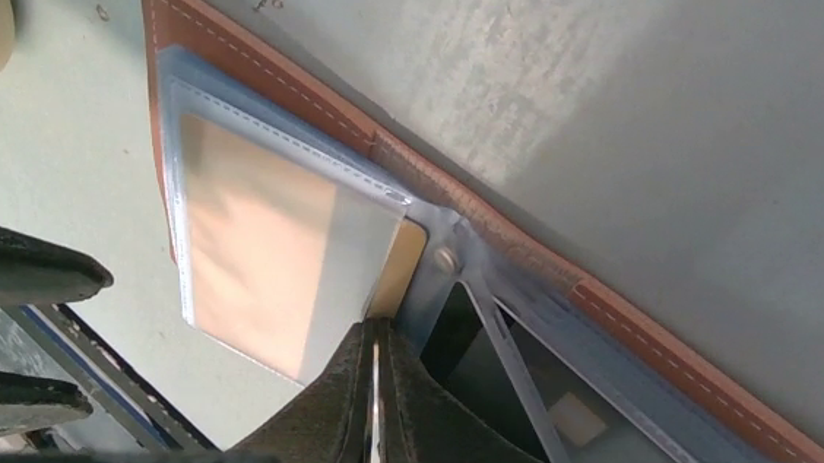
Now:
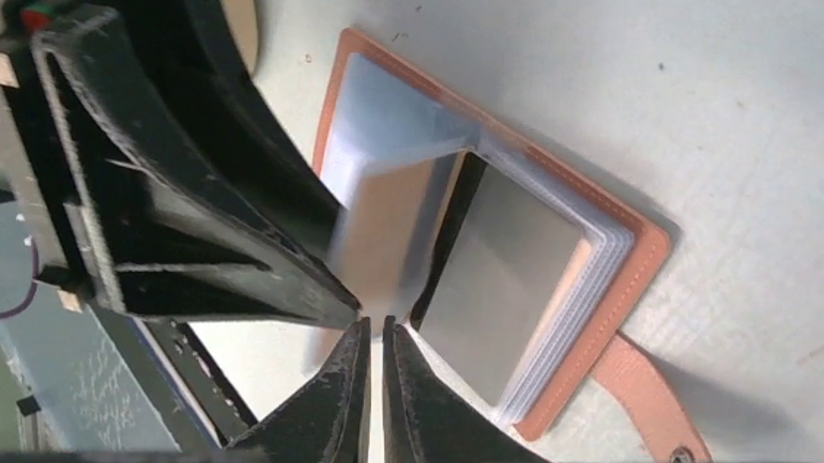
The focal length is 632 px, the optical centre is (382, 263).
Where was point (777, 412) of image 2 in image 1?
out of view
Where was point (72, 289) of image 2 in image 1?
moved
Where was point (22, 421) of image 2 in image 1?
out of view
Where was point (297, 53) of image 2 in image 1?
[82, 3]
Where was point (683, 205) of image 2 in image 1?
out of view
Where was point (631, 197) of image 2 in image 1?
[812, 415]
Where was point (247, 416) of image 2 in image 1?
[178, 415]
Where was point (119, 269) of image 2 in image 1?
out of view
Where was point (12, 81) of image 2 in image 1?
out of view
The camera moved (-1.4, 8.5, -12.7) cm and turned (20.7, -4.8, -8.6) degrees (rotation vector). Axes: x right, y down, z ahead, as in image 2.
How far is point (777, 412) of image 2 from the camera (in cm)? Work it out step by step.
In image 1: out of view, so can't triangulate
Depth ≈ 18.6 cm
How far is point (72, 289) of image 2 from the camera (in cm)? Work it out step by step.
In image 1: it moved, so can't triangulate
Depth ≈ 20.3 cm
